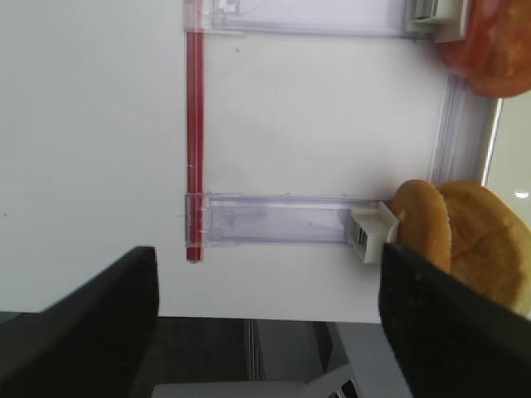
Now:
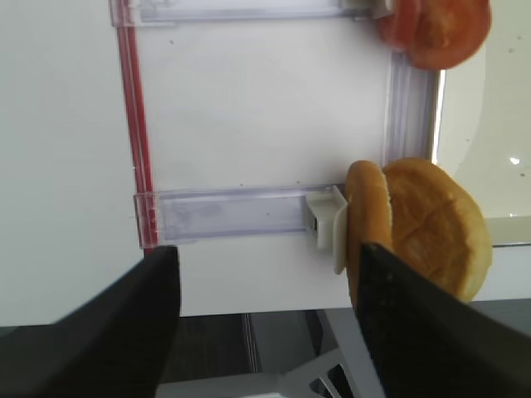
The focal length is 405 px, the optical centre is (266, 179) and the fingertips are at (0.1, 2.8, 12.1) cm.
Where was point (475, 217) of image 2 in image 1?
[528, 245]
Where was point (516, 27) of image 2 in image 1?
out of view
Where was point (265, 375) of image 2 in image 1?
[288, 382]
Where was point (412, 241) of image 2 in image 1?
[459, 263]
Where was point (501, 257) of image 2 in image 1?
out of view
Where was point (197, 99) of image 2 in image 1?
[255, 106]
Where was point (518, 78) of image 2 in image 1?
out of view
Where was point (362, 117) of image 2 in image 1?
[413, 138]
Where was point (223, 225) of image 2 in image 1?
[267, 232]
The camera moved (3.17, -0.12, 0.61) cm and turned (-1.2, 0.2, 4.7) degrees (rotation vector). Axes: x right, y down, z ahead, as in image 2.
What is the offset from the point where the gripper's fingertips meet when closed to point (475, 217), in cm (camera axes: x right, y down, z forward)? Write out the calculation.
In image 1: (528, 245)
Lens distortion: small
Without the rotation = (528, 245) rotated by (1.2, -0.2, -4.7) degrees = (529, 215)
Shift in x = 529 - 475 = 54 px
Pixels from centre = 529 - 266 = 263 px
Depth = (focal length * move right - pixels from centre * move ahead) / shift = (405 * 3.17 - 263 * 0.61) / 54 = (1283.85 - 160.43) / 54 = 1123.42 / 54 = 20.8 cm
Right of the camera ~ 10.6 cm
Down from the camera ~ 1.9 cm
Offset = (right, down, depth) - fingertips = (10.6, 1.9, 20.8) - (0.1, 2.8, 12.1) = (10.5, -0.9, 8.7) cm
Between the fingers? no
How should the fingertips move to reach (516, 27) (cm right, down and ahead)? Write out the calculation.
In image 1: out of view, so can't triangulate
Estimated depth ~ 25.3 cm
Right of the camera ~ 15.4 cm
Down from the camera ~ -9.4 cm
Offset = (right, down, depth) - fingertips = (15.4, -9.4, 25.3) - (0.1, 2.8, 12.1) = (15.3, -12.2, 13.2) cm
Between the fingers? no
